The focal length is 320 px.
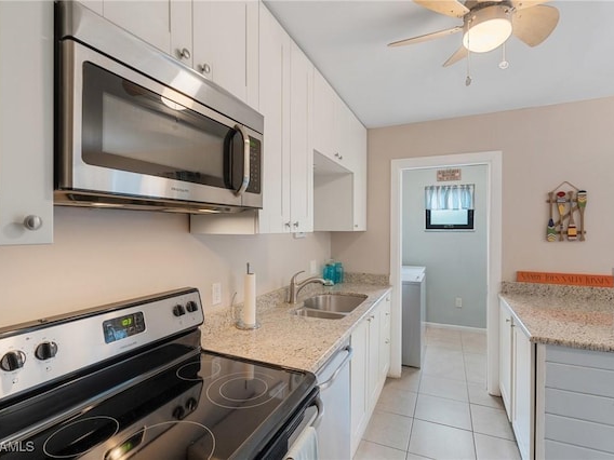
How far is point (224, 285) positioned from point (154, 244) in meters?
0.48

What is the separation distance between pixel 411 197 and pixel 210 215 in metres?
3.78

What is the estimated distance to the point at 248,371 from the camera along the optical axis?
3.74 ft

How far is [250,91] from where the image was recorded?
1316 millimetres

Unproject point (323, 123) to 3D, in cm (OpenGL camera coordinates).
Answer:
(11, 70, -208)

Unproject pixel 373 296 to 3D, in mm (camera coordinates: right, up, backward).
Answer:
(520, -522, -2498)

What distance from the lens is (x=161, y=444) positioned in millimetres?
741

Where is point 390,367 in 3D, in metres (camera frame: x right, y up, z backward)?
(0.80, -1.32, -3.05)

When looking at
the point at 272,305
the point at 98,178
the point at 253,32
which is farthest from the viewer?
the point at 272,305

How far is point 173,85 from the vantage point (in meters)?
0.88

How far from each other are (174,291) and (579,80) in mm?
2804

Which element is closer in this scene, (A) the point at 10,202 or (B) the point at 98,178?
(A) the point at 10,202

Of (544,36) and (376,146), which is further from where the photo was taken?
(376,146)

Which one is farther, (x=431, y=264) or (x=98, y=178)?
(x=431, y=264)

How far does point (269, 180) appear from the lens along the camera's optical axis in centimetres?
146

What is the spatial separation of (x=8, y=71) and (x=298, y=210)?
4.22 ft

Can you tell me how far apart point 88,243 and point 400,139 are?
272 centimetres

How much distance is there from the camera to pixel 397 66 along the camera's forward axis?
6.41ft

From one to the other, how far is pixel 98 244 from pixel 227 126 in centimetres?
59

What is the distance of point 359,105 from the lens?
2.56 metres

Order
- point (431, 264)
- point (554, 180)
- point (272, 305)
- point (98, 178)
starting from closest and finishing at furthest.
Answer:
point (98, 178) < point (272, 305) < point (554, 180) < point (431, 264)

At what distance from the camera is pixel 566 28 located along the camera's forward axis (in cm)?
159

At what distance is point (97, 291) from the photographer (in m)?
1.07
